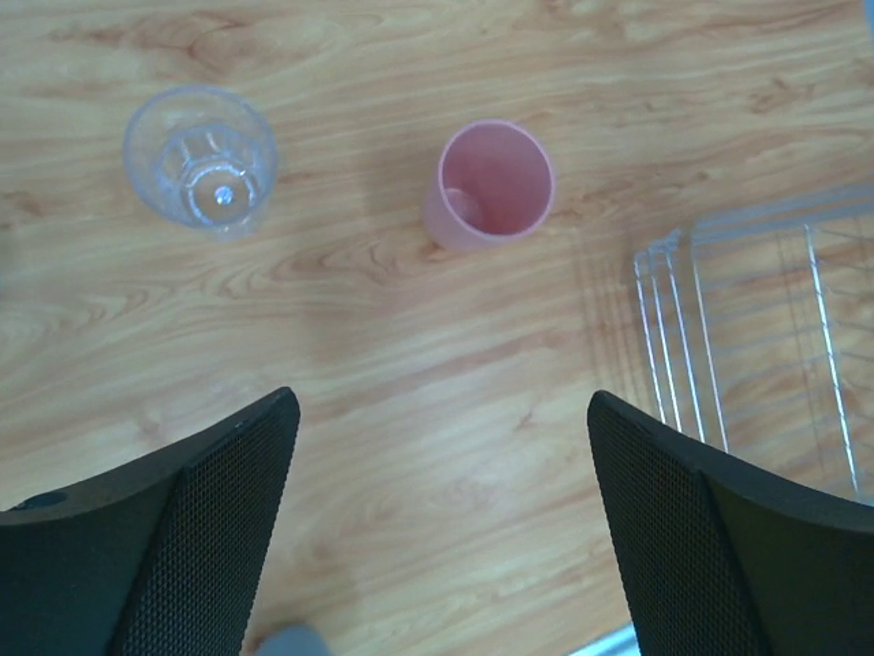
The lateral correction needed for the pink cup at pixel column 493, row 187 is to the right.
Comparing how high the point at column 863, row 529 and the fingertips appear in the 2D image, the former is lower.
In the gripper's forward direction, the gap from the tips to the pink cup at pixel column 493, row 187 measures 26.9 centimetres.
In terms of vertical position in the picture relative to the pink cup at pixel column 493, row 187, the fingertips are further down.
